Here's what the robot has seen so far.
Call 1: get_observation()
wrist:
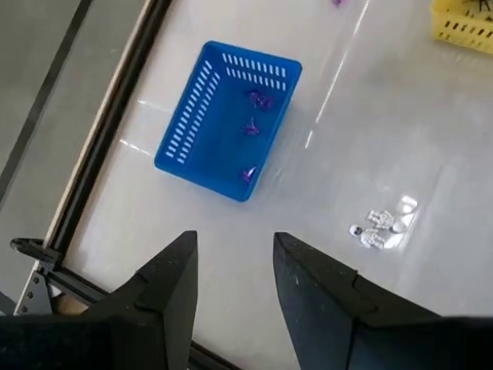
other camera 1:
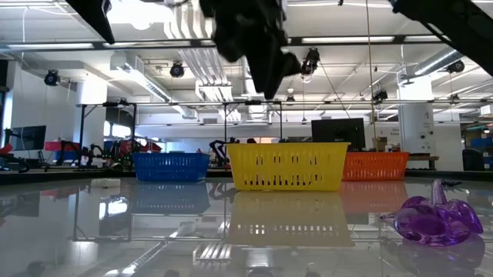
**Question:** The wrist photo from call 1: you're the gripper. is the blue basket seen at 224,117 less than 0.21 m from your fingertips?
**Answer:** no

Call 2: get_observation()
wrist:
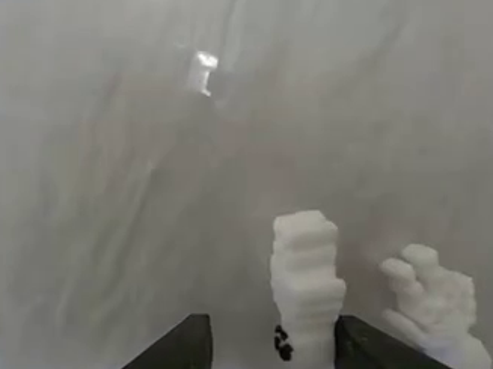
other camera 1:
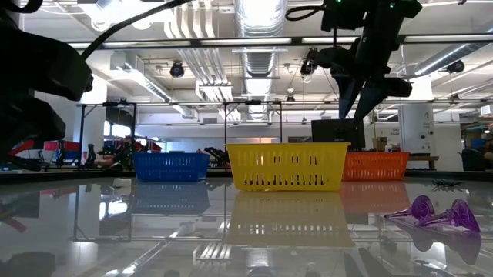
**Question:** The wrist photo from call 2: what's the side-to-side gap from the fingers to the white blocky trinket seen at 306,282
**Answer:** 0.005 m right

